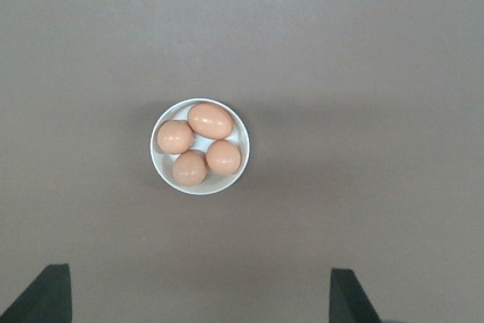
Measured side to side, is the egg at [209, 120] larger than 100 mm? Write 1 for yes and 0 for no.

0

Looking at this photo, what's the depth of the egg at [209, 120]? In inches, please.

roughly 20.8 in

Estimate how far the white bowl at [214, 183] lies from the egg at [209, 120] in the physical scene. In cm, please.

roughly 8.3 cm

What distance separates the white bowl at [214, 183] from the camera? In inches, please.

roughly 21.8 in

